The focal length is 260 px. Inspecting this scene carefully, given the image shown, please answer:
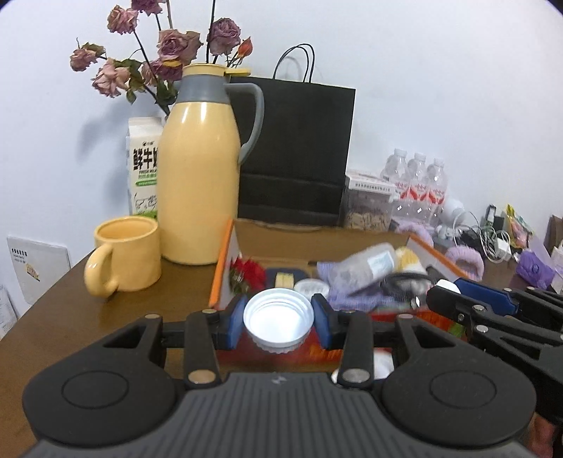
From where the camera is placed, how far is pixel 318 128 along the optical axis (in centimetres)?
47.9

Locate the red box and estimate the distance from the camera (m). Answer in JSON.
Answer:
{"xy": [220, 282], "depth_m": 0.240}

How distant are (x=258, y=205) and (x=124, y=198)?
39.1 cm

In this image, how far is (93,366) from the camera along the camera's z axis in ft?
0.171

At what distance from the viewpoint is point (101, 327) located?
0.777ft

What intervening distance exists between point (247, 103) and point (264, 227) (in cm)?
25.6

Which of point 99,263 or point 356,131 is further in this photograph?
point 356,131

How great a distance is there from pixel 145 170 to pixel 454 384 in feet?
1.686

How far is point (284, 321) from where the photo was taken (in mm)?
132

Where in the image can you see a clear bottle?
(362, 270)

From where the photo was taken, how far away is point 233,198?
0.408m

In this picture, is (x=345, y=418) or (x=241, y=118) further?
(x=241, y=118)

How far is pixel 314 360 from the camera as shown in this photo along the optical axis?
23.3cm

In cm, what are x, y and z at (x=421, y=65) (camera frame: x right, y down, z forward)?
(37.6, -45.3, 51.7)

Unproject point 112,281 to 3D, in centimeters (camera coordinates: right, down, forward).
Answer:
(-21.9, 6.0, 29.0)

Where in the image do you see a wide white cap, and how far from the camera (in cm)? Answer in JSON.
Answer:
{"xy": [278, 319], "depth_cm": 13.3}

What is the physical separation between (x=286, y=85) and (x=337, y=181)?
219 mm

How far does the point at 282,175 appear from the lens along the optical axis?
20.26 inches

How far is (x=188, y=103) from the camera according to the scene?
0.334 m

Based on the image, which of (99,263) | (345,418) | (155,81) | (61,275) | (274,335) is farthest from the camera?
(61,275)

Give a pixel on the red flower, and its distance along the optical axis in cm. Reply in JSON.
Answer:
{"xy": [246, 273], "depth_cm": 28.9}
